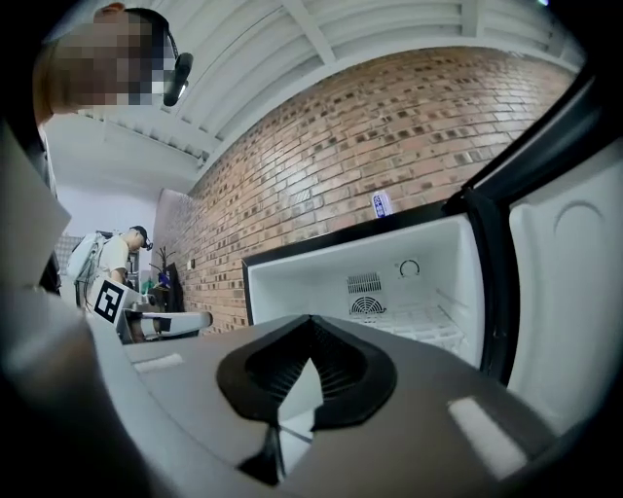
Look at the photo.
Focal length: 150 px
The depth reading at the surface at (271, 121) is 88.6 cm.
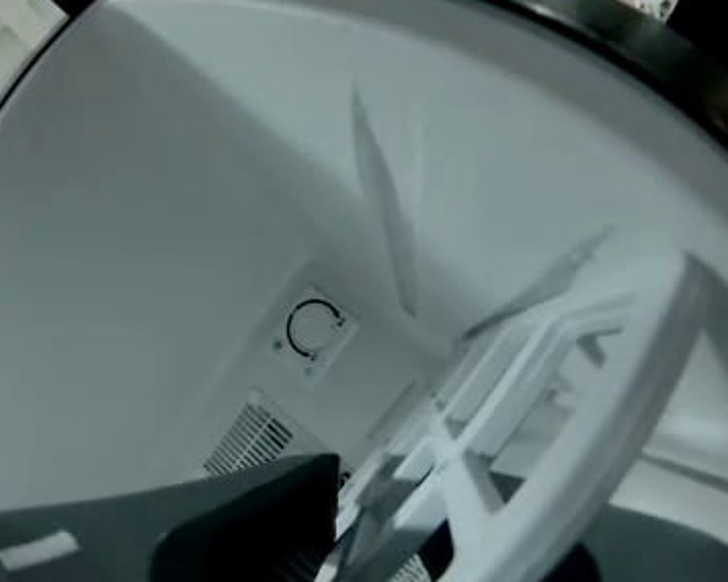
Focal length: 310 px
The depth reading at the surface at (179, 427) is 23.5 cm.
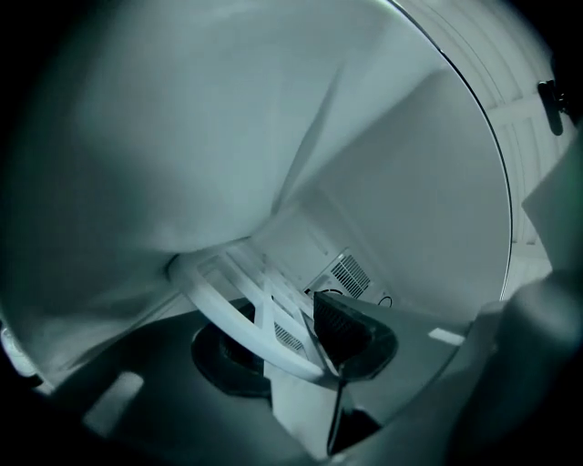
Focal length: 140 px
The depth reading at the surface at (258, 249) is 20.5 cm.
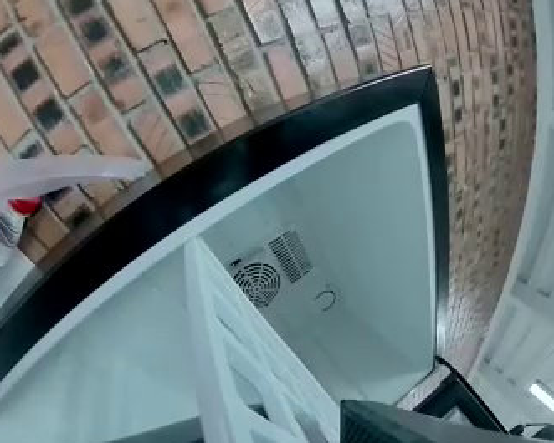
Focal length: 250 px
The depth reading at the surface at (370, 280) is 32.6 cm.
